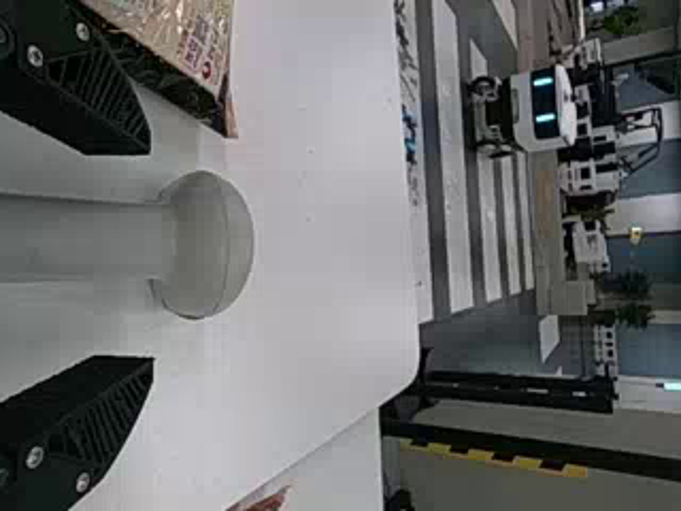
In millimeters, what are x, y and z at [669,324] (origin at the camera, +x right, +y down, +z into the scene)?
(8731, 1843, 12758)

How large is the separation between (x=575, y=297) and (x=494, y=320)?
2.562 metres

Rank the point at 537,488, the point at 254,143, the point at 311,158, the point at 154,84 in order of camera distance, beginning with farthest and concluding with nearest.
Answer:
the point at 537,488 > the point at 311,158 > the point at 254,143 > the point at 154,84

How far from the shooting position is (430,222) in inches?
112.45

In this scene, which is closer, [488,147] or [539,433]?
[539,433]

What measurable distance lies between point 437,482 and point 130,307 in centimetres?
228.8

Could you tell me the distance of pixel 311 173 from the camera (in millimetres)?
383

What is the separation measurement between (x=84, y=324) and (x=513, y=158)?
18.529ft

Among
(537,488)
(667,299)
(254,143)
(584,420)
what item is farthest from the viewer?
(667,299)

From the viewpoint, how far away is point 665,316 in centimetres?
1283.5

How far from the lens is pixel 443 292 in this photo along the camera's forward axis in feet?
9.809

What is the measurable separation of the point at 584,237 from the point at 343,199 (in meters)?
8.858

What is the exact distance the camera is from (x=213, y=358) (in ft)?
0.909

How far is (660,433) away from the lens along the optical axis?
7.062ft

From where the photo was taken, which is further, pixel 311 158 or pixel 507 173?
pixel 507 173

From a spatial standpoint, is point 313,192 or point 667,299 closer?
point 313,192

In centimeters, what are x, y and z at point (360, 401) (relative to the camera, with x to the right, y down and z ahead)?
(1.8, 13.5, 42.9)

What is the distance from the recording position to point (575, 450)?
1.215 m

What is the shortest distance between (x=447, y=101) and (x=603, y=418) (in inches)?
85.93

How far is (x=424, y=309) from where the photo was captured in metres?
2.674

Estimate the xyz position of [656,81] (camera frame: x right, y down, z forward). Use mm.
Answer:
(3653, -2017, 5532)

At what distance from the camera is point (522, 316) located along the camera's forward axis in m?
5.216

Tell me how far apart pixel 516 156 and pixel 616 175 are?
459.0cm
